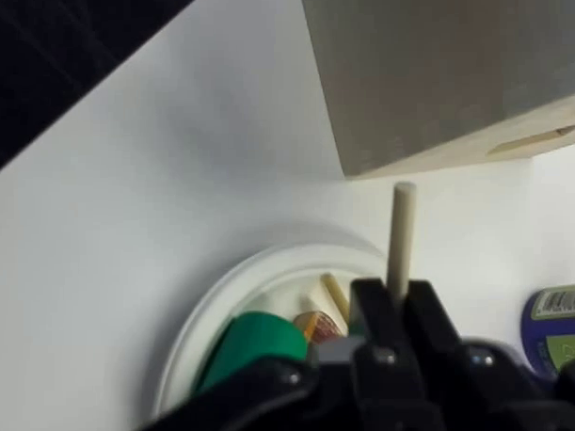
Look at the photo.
- Checking: how far is the spot at pixel <517, 266> from my camera right now, in inches? Answer in JSON.
- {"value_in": 14.6}
- What's the distance to the spot at pixel <539, 340> from the camera position, in inches? Answer in JSON.
- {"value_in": 13.8}
- Tell me how far into the scene the spot at pixel <61, 93> sits, measured from the camera. Give it in inches. Answer in JSON.
- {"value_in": 41.5}
- Between the spot at pixel <539, 340> and the spot at pixel <517, 266>, how far is it, in inches? Answer in JSON.
- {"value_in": 1.6}
- Is the distance from the camera to the spot at pixel <192, 141> smaller than the distance from the camera to the spot at pixel <96, 410>? Answer in JSON.
- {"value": false}
